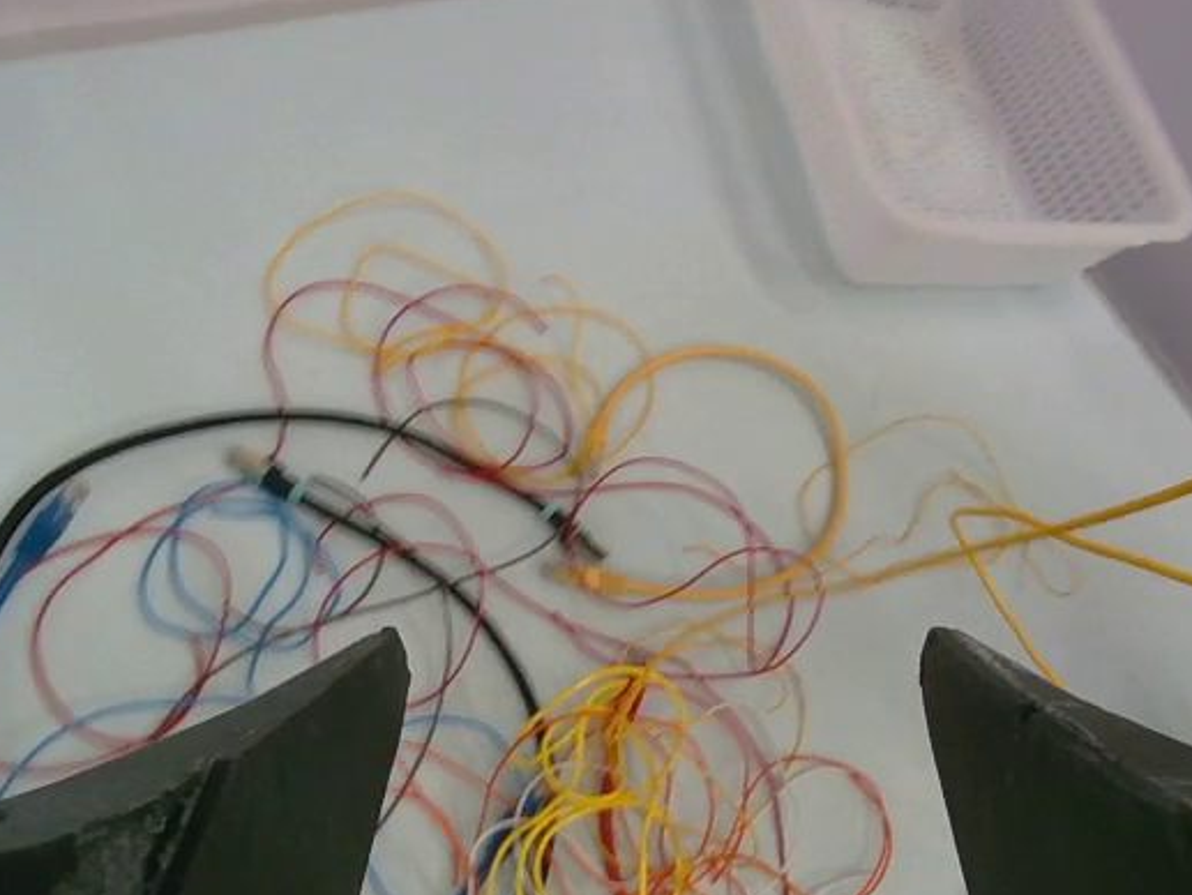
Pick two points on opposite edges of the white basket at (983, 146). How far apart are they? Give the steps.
True size ≈ 26.0 cm
Edge pixels: (796, 136), (1163, 136)
Size in the image = 1163 − 796 = 367 px
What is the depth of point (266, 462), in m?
0.455
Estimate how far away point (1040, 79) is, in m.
0.700
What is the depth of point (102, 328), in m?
0.460
